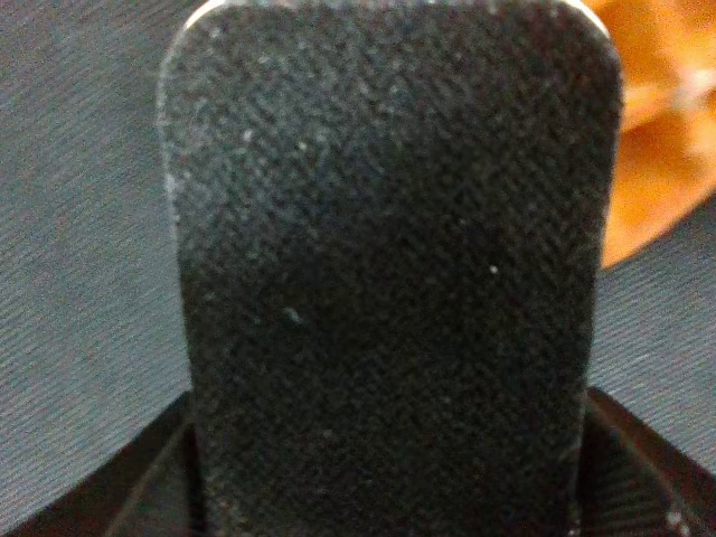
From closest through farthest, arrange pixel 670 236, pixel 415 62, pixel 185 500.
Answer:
1. pixel 415 62
2. pixel 185 500
3. pixel 670 236

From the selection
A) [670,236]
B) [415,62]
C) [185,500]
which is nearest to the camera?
[415,62]

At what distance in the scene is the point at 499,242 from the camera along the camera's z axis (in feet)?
0.26

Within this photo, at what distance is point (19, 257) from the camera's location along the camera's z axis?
17.5 cm

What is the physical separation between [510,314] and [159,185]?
0.11 m

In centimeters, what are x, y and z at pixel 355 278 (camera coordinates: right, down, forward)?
(0.0, 0.2, 8.1)

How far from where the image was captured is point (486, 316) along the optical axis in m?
0.08

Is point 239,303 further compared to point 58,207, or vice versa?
point 58,207

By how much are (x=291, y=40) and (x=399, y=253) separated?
26 millimetres

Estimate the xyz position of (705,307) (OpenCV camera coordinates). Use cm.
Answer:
(8.9, 1.1, 17.5)

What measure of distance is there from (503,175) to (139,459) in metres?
0.06

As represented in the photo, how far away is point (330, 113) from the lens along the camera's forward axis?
75mm

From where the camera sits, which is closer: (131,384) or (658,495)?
(658,495)

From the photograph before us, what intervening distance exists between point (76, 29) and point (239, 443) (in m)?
0.12

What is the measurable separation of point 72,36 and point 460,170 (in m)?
0.12

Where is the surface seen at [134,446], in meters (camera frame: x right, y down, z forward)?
(-0.029, 0.024, 0.090)

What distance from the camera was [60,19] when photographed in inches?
6.15

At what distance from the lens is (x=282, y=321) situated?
0.08 m

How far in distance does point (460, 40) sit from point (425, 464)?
53mm

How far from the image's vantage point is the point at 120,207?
17.0 centimetres

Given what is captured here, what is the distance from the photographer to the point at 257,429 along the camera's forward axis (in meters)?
0.09

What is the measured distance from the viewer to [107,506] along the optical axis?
0.250ft
